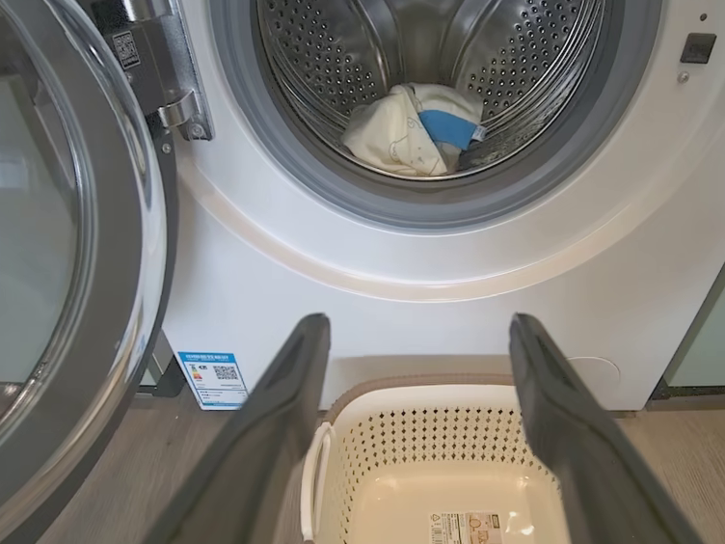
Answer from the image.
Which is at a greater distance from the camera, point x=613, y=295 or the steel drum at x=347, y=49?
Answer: the steel drum at x=347, y=49
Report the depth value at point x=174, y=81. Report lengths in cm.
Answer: 36.8 cm
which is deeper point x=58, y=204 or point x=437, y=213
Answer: point x=437, y=213
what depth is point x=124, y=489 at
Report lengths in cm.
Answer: 62.0 cm
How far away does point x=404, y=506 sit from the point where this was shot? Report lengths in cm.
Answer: 55.3 cm
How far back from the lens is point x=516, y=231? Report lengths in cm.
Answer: 44.3 cm
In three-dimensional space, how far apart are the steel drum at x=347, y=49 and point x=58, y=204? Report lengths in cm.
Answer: 45.9 cm
